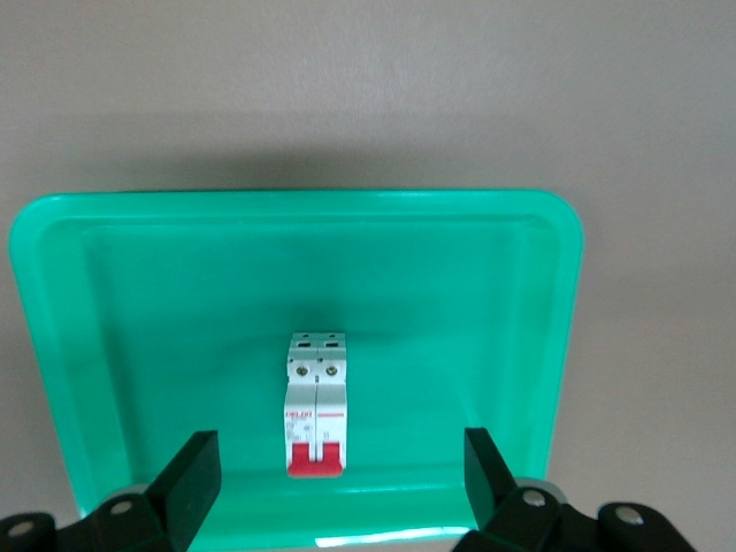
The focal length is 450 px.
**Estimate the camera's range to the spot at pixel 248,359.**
approx. 30.8 cm

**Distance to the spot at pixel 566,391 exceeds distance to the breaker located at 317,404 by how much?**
approx. 8.2 cm

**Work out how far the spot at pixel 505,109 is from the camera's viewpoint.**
approx. 26.5 cm

